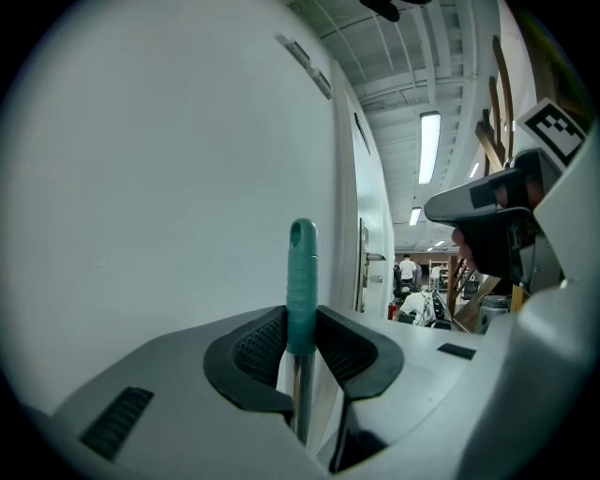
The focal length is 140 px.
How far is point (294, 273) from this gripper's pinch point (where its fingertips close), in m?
0.038

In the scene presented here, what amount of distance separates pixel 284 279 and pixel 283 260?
2.2 centimetres

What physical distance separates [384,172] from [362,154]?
221.1 cm

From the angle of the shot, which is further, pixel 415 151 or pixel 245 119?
pixel 415 151

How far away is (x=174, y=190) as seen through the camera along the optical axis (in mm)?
72

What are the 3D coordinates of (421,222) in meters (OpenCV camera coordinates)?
(4.374, -0.632, 4.211)

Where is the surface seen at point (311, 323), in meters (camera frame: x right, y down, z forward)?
(0.007, 0.057, 0.087)

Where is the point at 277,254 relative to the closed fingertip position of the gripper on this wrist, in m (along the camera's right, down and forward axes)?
(-0.033, -0.038, 0.037)

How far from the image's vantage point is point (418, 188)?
2516 millimetres

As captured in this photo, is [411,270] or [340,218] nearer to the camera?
[340,218]

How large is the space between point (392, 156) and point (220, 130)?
103.44 inches

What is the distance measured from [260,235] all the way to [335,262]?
18.0 centimetres

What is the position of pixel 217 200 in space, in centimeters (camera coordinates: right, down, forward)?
(-6.4, -3.1, 9.7)

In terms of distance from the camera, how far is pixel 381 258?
431 mm

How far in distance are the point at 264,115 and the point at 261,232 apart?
14.1cm

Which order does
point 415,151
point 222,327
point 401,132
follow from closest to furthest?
point 222,327
point 401,132
point 415,151

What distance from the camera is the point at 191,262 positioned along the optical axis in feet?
0.266

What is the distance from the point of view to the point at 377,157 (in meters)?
1.207

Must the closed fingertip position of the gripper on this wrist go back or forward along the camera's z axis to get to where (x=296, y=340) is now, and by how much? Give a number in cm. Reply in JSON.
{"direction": "back", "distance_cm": 2.5}

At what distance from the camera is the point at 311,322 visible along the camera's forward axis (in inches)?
3.44

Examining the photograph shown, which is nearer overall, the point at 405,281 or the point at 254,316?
the point at 254,316

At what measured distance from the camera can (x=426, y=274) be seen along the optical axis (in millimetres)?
4698

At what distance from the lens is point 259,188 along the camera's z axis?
0.130 meters

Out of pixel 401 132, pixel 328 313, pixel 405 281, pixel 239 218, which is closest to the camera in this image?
pixel 328 313

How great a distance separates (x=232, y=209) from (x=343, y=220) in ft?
0.823

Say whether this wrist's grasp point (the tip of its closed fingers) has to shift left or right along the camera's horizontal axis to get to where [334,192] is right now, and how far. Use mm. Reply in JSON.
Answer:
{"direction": "right", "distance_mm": 61}

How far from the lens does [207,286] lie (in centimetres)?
8.8
